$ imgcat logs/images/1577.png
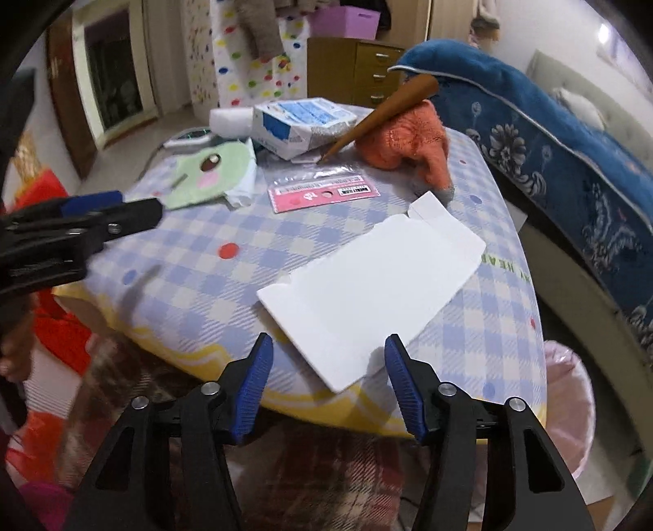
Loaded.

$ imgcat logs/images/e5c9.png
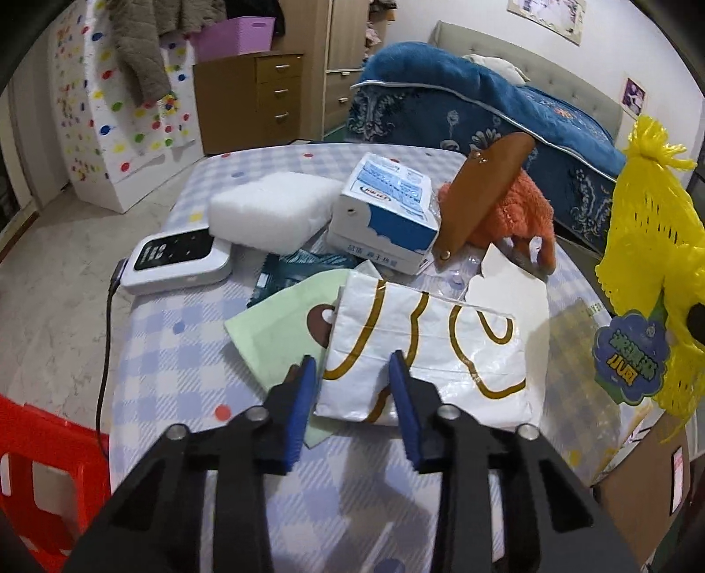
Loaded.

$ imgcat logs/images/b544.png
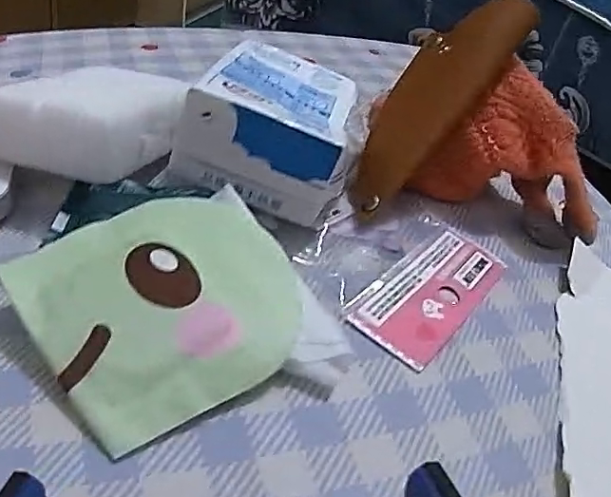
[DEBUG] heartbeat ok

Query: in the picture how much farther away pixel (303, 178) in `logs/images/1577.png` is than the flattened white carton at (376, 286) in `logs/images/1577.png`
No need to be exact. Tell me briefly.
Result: 3 inches more distance.
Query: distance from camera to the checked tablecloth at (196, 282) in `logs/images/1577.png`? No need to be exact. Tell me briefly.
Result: Roughly 6 inches from the viewpoint.
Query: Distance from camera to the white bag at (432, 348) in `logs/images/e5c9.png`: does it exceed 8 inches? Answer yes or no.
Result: No
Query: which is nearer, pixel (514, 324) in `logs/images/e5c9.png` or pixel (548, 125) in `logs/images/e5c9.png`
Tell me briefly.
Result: Pixel (514, 324) in `logs/images/e5c9.png`, it seems.
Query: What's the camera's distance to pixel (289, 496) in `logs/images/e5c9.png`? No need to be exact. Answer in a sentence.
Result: I'd say 4 inches.
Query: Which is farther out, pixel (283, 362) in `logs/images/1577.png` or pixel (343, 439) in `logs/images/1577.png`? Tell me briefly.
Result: Pixel (343, 439) in `logs/images/1577.png`.
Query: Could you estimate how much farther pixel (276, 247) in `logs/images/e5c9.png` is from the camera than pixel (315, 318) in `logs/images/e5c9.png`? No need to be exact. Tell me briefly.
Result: by 1 inch
